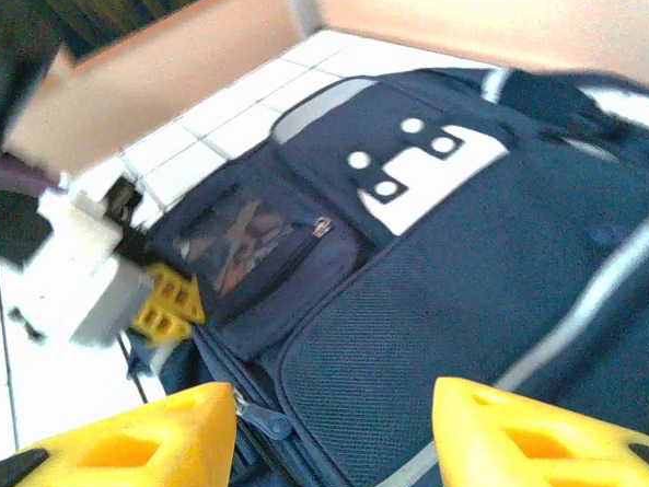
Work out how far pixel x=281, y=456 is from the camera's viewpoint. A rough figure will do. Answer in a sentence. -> The distance from the camera to pixel x=281, y=456 is 10 in.
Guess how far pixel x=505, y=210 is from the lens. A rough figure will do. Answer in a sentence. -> From the viewpoint of this photo, pixel x=505, y=210 is 10 in away.
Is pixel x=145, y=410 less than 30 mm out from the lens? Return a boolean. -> false
